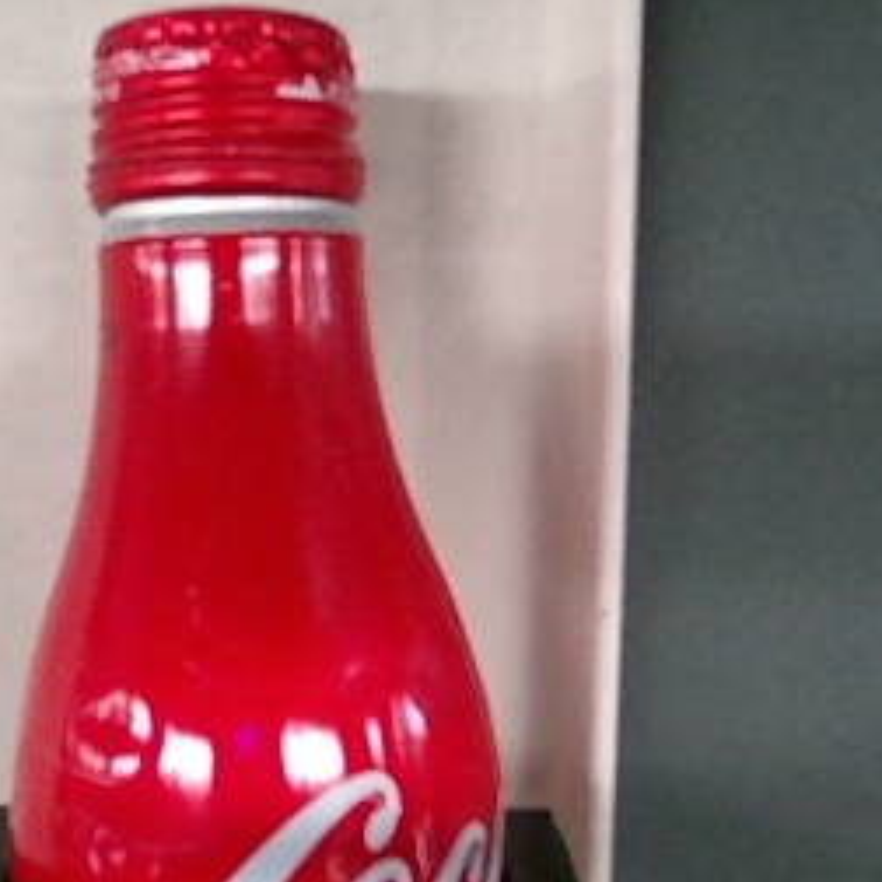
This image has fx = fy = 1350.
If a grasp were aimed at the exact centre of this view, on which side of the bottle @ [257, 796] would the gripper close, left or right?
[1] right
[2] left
1
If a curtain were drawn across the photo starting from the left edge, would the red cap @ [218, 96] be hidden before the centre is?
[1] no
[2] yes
2
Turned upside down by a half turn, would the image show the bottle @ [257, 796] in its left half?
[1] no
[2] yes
1
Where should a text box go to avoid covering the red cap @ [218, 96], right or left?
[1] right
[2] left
1
